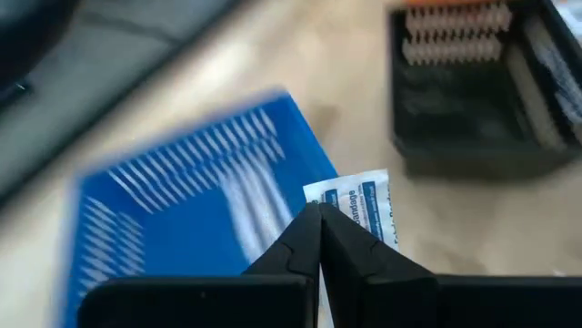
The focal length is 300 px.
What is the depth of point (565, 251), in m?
0.165
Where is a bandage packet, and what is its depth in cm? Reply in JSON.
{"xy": [336, 192], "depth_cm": 10.7}
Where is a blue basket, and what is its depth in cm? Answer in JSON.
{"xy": [188, 208], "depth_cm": 22.7}
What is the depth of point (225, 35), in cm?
38.8
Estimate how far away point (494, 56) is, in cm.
25.3
